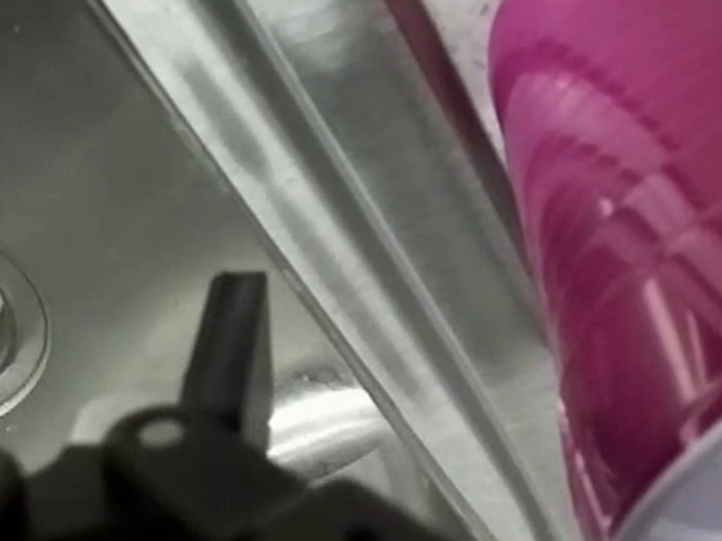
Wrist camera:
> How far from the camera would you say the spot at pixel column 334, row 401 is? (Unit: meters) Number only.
0.436
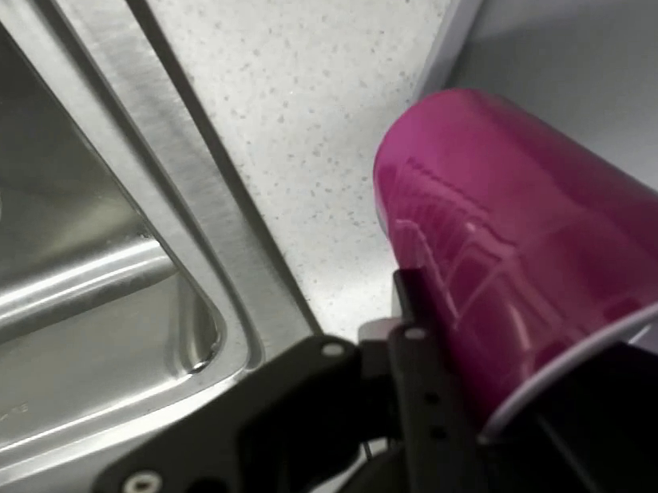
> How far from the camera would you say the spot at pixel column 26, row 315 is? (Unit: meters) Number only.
0.436
